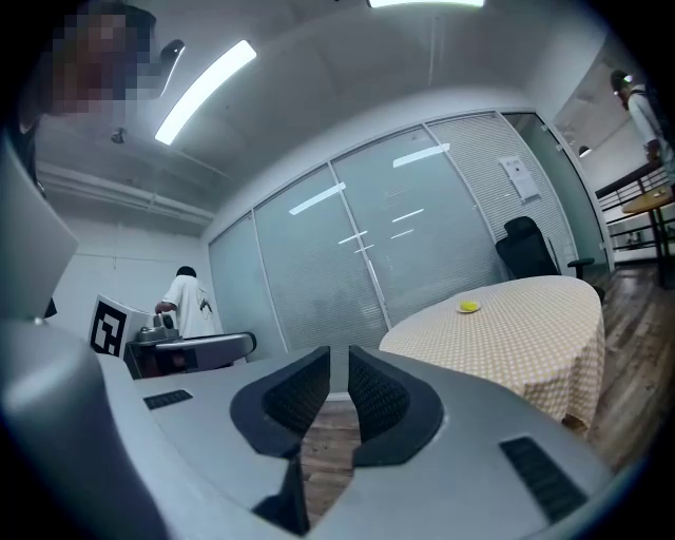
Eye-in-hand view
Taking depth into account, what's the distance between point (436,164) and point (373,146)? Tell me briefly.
Straight line: 0.6m.
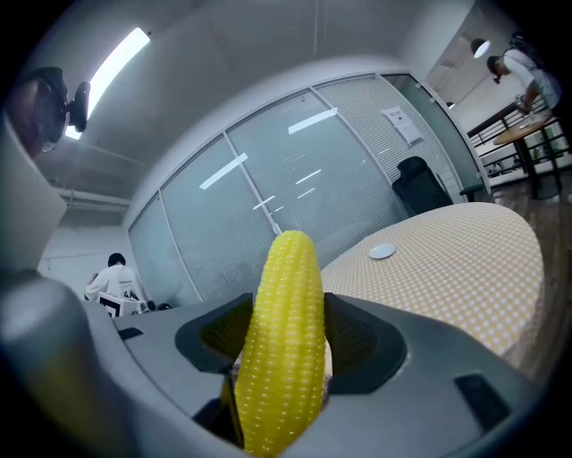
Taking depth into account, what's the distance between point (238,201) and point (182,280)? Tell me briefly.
Straight line: 1.1m.
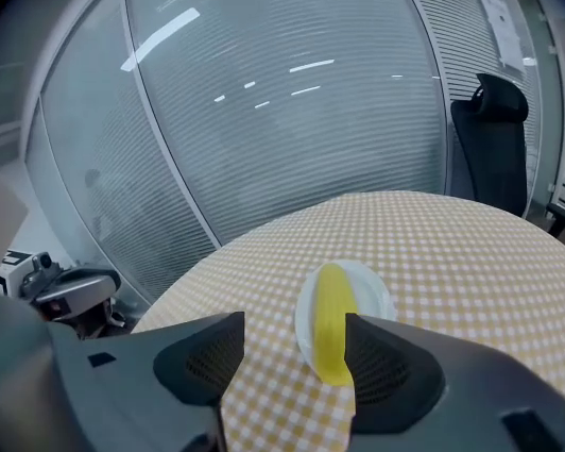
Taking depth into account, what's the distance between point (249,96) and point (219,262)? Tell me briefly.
Straight line: 0.5m.
